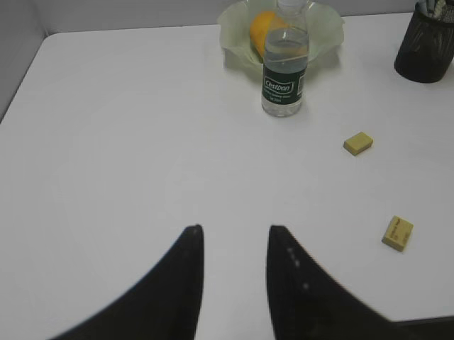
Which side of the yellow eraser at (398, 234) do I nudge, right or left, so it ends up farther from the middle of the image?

left

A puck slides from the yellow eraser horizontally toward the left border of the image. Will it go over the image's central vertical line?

yes

